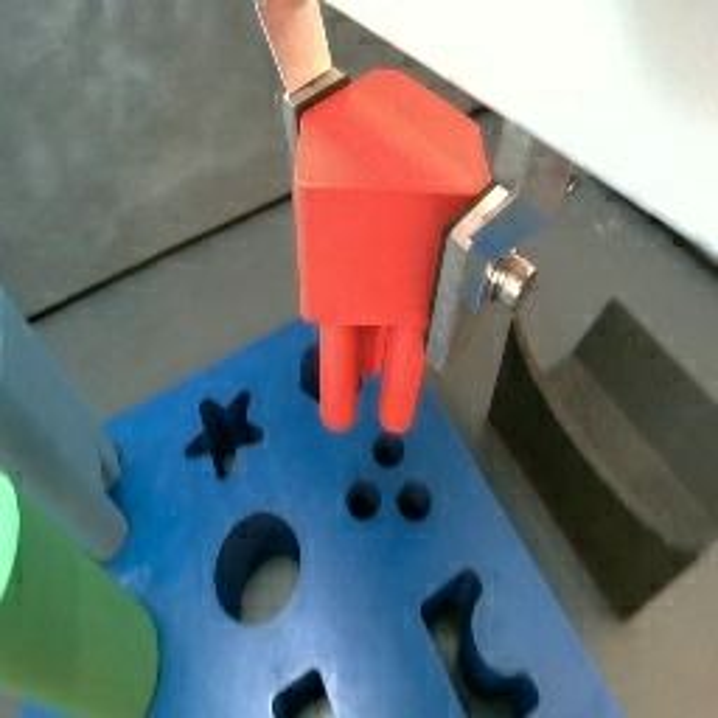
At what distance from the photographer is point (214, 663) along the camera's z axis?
0.651ft

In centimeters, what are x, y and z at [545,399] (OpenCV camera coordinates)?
(10.9, 1.6, 24.4)

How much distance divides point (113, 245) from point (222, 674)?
1.024 feet

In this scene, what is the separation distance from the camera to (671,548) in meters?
0.19

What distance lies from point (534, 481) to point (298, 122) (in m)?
0.23

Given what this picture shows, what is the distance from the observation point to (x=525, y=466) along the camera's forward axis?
0.28 metres

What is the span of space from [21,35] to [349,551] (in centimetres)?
40.9

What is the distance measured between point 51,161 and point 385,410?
364mm

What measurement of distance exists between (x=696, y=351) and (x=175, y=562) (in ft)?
1.22

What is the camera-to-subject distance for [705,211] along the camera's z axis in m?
0.06

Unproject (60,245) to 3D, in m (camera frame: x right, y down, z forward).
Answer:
(-0.254, -0.077, 0.380)

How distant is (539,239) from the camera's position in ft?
1.29

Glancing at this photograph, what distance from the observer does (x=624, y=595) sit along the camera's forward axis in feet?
0.76

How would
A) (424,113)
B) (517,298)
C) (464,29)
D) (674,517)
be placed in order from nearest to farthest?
(464,29) → (517,298) → (424,113) → (674,517)

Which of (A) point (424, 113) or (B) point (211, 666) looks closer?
(A) point (424, 113)

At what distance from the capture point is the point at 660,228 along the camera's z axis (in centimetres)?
39.1

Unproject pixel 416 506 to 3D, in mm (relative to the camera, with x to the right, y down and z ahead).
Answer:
(37, 61, 249)

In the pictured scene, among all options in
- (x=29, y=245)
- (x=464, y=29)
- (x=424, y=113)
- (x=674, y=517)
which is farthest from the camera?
(x=29, y=245)

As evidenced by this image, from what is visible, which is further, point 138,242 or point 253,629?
point 138,242

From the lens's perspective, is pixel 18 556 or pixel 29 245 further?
pixel 29 245

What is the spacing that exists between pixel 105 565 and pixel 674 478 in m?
0.33

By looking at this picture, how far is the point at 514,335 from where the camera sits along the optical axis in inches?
9.99

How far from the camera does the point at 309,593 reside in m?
0.21
